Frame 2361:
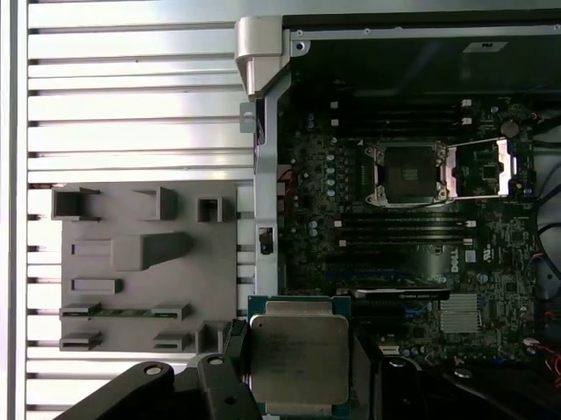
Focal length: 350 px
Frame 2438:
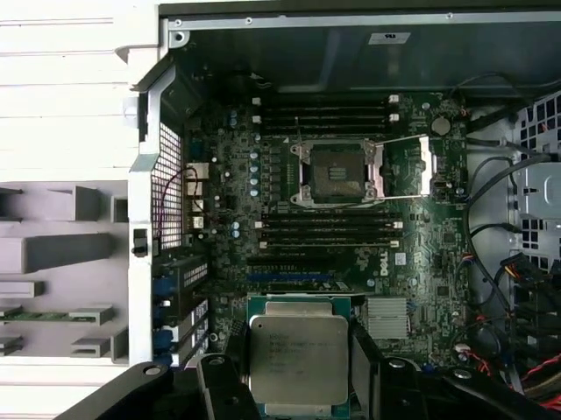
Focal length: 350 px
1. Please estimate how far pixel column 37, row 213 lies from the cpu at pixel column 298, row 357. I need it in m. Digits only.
0.40
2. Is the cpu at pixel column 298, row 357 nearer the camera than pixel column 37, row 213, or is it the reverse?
cpu at pixel column 298, row 357
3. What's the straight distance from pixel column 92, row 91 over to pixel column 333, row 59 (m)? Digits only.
0.30
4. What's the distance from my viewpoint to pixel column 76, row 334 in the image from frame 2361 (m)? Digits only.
0.42
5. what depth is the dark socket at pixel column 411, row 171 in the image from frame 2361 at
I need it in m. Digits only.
0.40
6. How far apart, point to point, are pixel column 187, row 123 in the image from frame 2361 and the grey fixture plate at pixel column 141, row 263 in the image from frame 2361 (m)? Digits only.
0.21
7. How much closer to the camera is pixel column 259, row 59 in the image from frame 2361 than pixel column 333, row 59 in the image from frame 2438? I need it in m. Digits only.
0.05
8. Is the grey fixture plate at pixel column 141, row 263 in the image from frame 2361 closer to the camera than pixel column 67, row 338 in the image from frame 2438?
Yes
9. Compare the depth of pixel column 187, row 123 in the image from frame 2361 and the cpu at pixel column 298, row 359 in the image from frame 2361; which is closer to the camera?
cpu at pixel column 298, row 359 in the image from frame 2361
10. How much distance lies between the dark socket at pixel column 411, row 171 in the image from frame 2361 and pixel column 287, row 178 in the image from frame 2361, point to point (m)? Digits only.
0.15
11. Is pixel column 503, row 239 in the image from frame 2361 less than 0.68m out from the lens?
Yes
